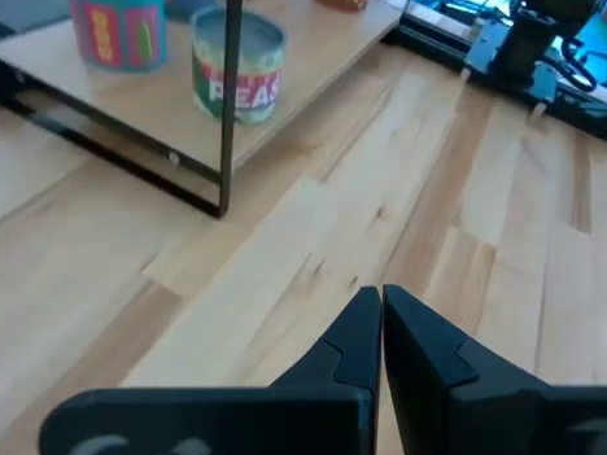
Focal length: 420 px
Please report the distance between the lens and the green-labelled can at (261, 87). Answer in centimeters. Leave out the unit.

29.8

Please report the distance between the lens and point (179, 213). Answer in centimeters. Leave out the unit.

30.9

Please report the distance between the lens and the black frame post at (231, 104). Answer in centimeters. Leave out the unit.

24.1

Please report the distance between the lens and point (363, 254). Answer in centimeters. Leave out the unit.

31.5

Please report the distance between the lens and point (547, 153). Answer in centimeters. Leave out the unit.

46.9

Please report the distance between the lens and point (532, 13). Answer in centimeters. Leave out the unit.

48.8

